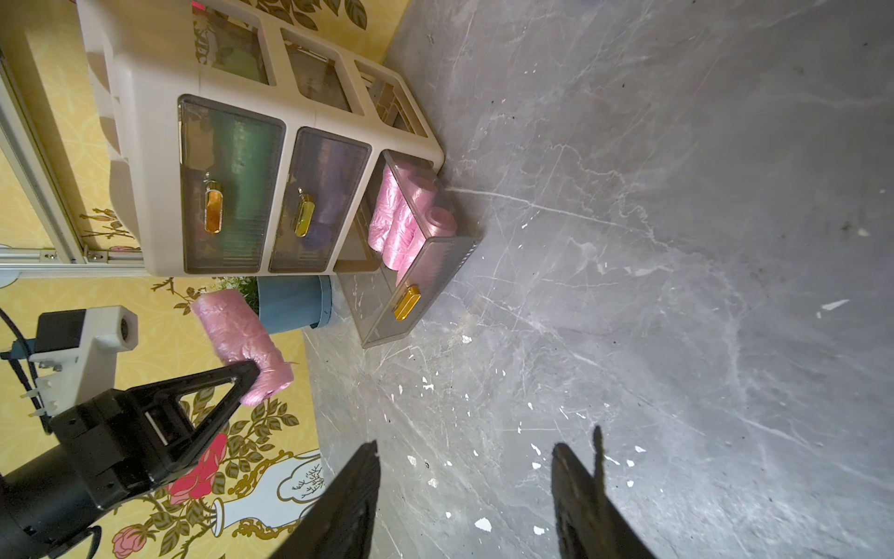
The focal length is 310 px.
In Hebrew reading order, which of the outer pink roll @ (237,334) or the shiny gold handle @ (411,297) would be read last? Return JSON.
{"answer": "the outer pink roll"}
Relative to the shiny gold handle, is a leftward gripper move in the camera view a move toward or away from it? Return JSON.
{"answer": "toward"}
